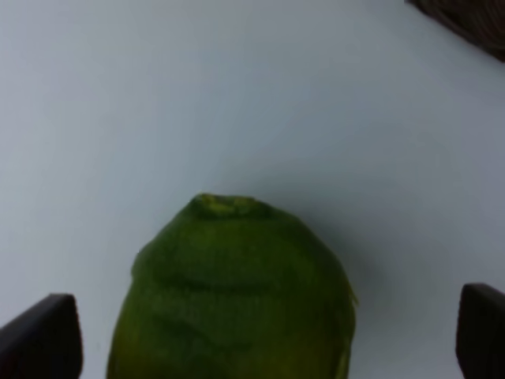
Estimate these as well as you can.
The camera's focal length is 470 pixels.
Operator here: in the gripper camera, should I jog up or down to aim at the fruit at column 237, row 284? Up.
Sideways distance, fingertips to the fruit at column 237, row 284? 0.8 cm left.
